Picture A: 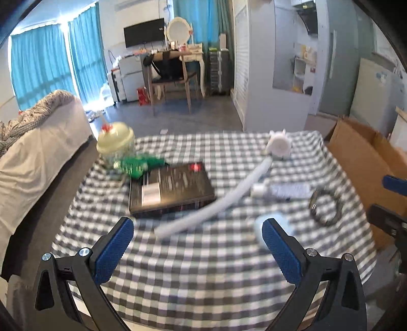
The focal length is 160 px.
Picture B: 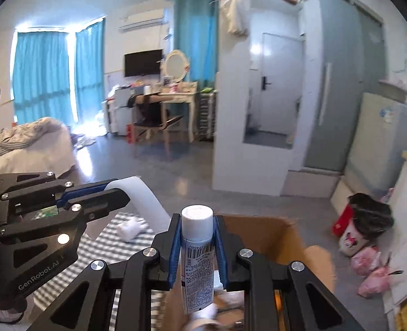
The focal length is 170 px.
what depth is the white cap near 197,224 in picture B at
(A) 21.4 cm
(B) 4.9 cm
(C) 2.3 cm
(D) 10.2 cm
D

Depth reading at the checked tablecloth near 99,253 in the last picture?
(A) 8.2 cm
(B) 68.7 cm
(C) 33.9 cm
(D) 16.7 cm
C

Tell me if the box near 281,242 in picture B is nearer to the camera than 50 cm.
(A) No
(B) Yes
B

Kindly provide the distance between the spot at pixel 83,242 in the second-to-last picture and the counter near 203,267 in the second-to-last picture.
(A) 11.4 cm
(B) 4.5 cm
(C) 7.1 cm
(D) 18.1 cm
D

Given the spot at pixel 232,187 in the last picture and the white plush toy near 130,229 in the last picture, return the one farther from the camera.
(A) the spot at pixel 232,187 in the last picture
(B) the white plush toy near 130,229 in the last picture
A

